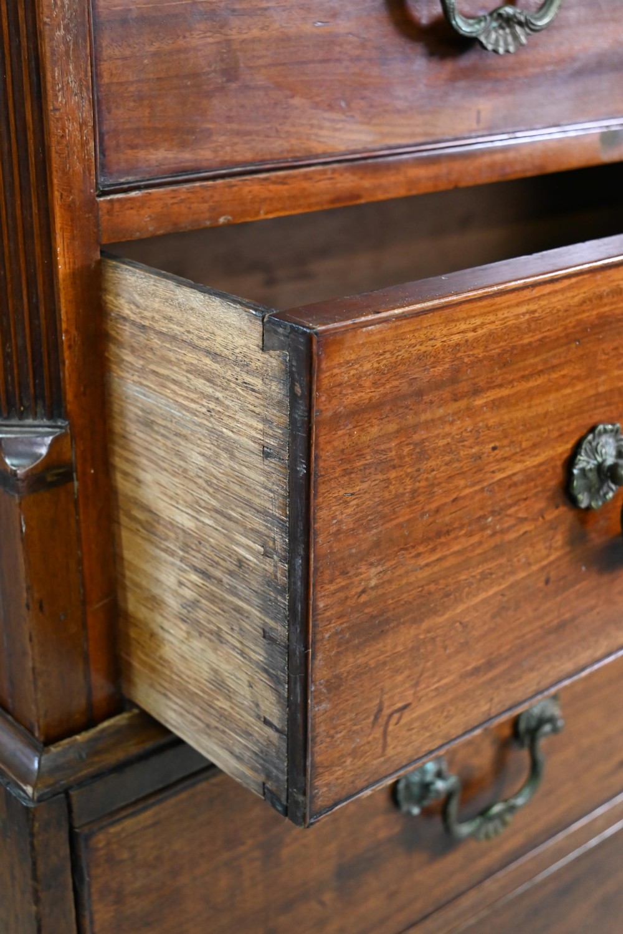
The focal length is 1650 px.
Operator: distance camera the oxidized brass hardware located at x=451, y=785
Measure in cm.
Robot: 76.1 centimetres from the camera.
